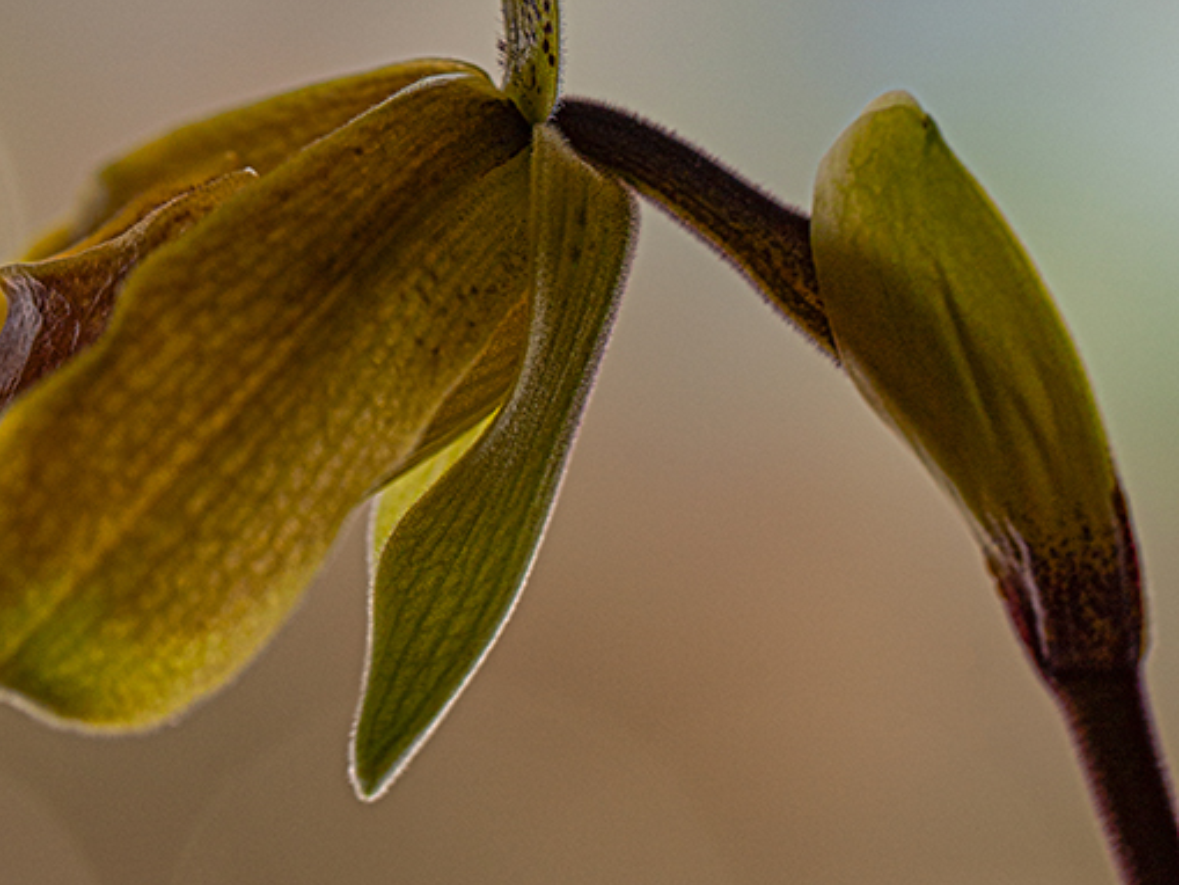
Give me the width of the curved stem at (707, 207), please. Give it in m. Roughly 0.005 metres.
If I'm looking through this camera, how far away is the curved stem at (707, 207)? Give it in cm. 17.7 centimetres from the camera.
